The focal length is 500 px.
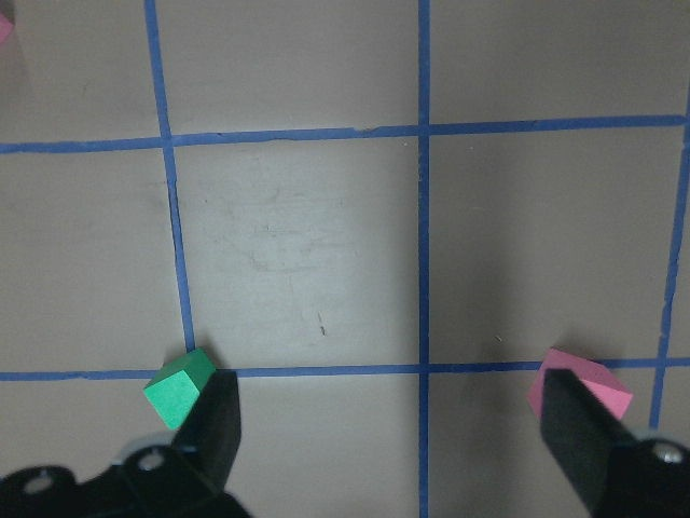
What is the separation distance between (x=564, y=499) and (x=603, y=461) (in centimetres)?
52.8

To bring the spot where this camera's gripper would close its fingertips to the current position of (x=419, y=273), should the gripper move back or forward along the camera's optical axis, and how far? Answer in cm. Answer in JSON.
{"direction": "forward", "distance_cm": 33.6}

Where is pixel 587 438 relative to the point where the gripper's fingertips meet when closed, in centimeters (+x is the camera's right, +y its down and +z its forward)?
(4.2, 0.3, -4.4)

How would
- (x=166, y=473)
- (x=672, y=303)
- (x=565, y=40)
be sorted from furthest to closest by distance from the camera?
(x=672, y=303), (x=565, y=40), (x=166, y=473)

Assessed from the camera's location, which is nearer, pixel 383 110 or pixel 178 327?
pixel 383 110

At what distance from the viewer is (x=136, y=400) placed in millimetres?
539

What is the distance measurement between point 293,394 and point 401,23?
37.6cm

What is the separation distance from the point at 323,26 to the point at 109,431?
18.60 inches

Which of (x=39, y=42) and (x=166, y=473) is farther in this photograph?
(x=39, y=42)

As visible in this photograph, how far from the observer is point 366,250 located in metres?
0.491

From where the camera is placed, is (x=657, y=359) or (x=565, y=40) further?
(x=657, y=359)

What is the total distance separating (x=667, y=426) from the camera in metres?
0.527

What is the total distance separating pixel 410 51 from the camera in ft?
1.462

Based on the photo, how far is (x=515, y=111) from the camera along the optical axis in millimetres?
455

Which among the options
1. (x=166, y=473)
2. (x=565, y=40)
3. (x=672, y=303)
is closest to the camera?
(x=166, y=473)

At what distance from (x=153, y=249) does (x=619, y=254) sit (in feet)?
1.486

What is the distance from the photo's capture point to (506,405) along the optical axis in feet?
1.730

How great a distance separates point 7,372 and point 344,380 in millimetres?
360

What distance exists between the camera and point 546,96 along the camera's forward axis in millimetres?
451

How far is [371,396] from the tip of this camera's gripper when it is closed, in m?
0.385

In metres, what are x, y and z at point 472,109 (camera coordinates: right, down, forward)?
(0.108, -0.134, 0.456)

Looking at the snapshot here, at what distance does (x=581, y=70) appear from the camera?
44.5 centimetres

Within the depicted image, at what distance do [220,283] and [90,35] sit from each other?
253 mm

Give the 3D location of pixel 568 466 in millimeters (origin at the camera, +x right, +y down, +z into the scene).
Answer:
(54, 52, 126)

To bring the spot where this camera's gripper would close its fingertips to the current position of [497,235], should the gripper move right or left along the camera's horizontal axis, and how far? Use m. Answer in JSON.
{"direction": "right", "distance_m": 0.127}

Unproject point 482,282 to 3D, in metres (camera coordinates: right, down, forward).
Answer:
(0.127, 0.024, 0.496)

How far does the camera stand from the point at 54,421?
54.8 cm
